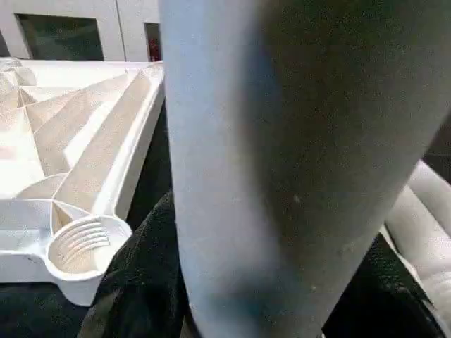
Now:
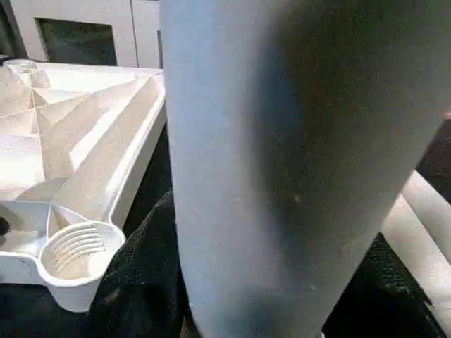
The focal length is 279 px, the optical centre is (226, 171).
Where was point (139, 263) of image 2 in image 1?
on the gripper
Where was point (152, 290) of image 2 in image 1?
on the gripper
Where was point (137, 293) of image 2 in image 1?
on the gripper
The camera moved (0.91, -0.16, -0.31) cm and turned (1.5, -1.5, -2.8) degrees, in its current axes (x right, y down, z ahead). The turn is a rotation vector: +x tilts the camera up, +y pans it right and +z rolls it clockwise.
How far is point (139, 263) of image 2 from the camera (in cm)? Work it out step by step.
In image 1: it moves with the camera, so can't triangulate
Depth by eye ≈ 7.2 cm
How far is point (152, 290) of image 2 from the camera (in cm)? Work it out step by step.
In image 1: it moves with the camera, so can't triangulate
Depth by eye ≈ 6.7 cm
